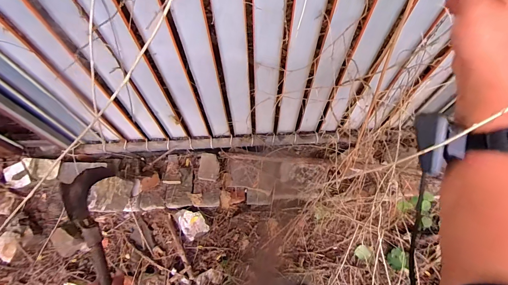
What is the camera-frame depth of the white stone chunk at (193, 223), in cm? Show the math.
Opposite edges: (182, 209), (199, 236)
Real span across the view ≈ 15.0 cm
Span in pixels = √((199 - 182)² + (236 - 209)²) = 32 px
Focal length ≈ 270 px
Depth = focal length · real span / span in pixels = 270 · 15.0 / 32 = 126.6 cm
